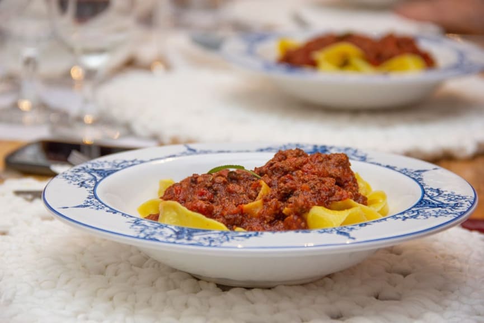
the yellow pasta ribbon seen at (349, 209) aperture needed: 1.1 inches
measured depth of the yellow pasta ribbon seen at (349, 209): 25.7 inches
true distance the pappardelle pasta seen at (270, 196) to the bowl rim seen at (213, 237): 3.3 inches
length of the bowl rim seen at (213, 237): 8.9 inches
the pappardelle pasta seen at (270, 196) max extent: 5.6 inches
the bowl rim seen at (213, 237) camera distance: 23.0 inches
